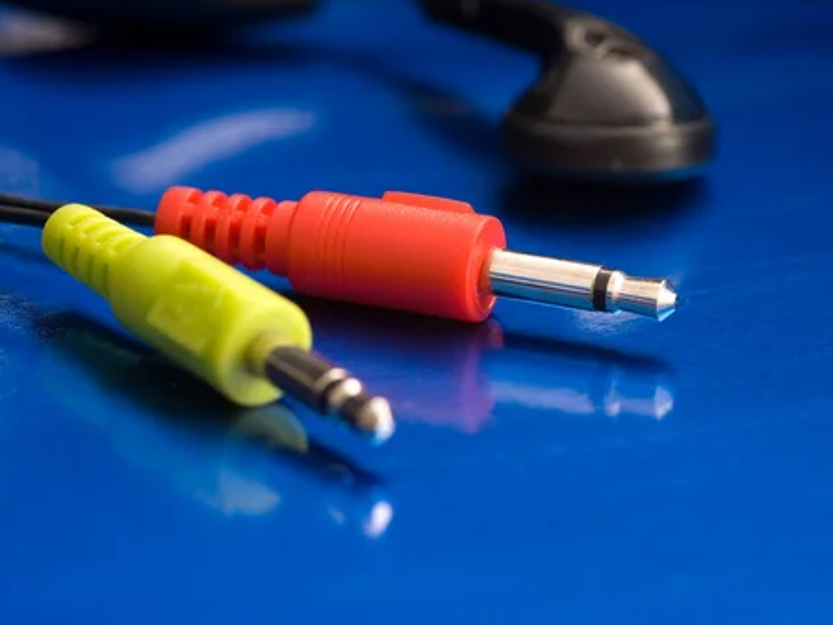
How wide must the gripper open to fit around the red audio plug at x=396, y=255? Use cm. -> 0.8 cm.
Edge to edge, how wide is the yellow audio plug at x=210, y=319? Use cm. -> 0.7 cm.
how wide the silver connector shaft at x=577, y=284 is? Use cm. -> 0.3 cm.
Estimate how far the yellow audio plug at x=210, y=319 lies from the silver connector shaft at x=577, y=284 in the physical scene. Use cm. -> 2.8 cm.
The red audio plug at x=396, y=255 length? Use cm. -> 3.9 cm.
What's the real length of the silver connector shaft at x=577, y=284, longest dimension? Use cm. -> 1.4 cm.
